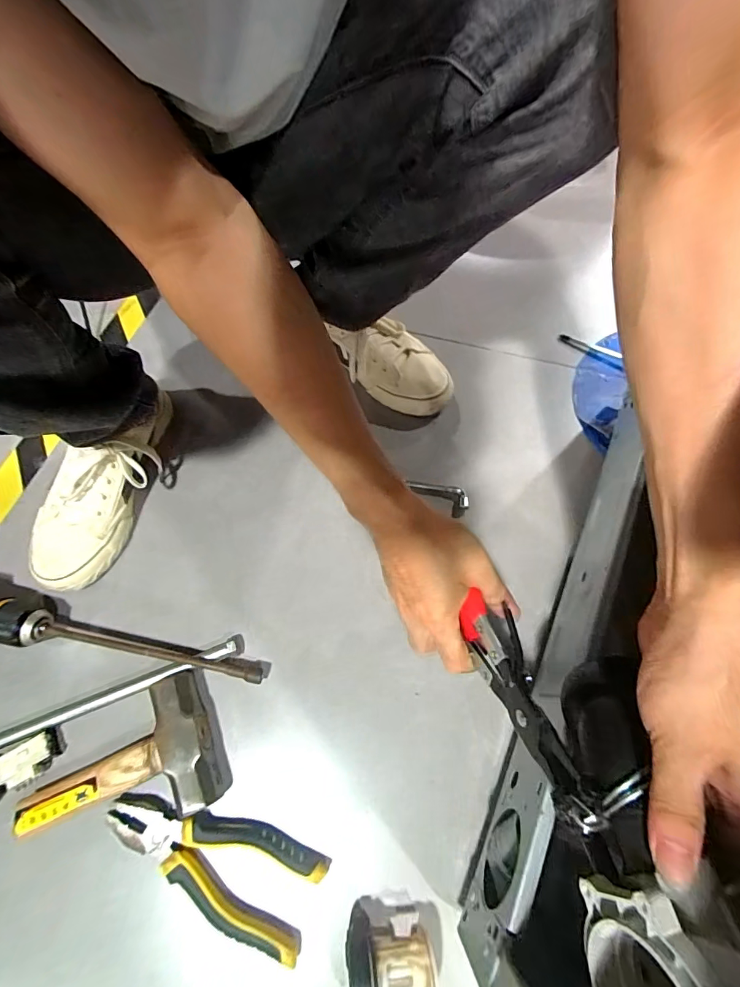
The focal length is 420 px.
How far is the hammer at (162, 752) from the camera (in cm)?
38.1
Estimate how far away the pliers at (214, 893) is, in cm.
36.4
